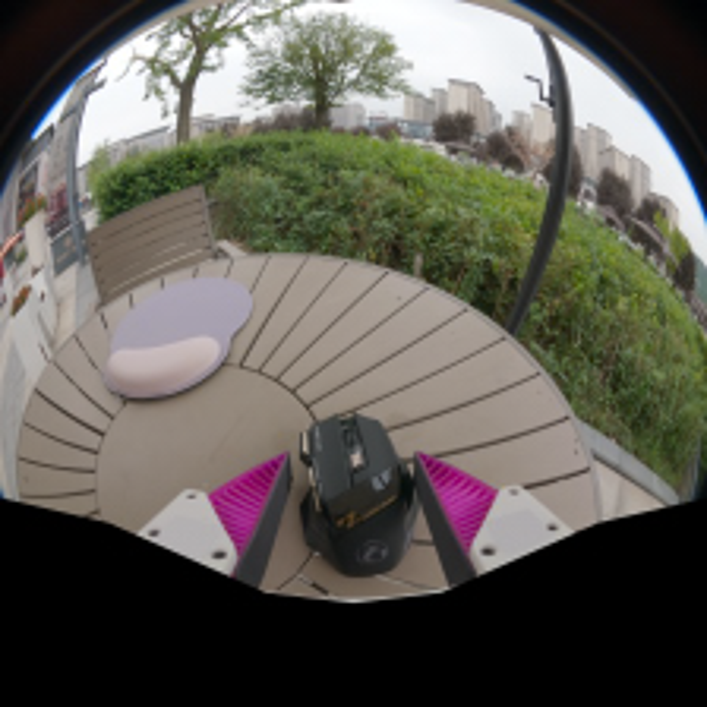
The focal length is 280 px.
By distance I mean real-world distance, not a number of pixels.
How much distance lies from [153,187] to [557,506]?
11.874ft

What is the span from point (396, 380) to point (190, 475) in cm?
22.1

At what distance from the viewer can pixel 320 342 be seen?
1.044 ft

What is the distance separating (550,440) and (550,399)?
0.062m

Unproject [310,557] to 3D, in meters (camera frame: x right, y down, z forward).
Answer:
(-0.031, 0.147, 0.156)

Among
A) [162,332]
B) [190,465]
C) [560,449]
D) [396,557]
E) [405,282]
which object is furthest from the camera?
[405,282]

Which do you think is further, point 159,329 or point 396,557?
point 159,329

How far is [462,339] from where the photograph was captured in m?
0.338

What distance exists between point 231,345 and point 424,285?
304 millimetres

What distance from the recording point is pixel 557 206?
446mm

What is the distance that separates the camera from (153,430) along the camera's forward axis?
0.212 m

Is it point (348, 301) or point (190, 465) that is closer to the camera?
point (190, 465)

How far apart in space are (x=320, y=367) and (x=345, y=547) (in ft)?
0.632

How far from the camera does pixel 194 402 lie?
0.245 m

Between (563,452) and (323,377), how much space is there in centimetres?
27.8

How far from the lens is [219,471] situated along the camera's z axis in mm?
197

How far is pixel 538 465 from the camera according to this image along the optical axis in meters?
0.210

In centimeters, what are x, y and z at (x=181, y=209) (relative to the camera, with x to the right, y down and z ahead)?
(-60.3, -49.9, 72.5)

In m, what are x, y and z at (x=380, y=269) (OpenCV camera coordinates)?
(0.045, -0.141, 0.456)

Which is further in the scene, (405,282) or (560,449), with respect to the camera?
(405,282)

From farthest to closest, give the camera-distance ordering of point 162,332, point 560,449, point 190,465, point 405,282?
point 405,282
point 162,332
point 560,449
point 190,465

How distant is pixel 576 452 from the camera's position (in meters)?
0.214

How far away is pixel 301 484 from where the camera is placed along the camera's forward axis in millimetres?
197
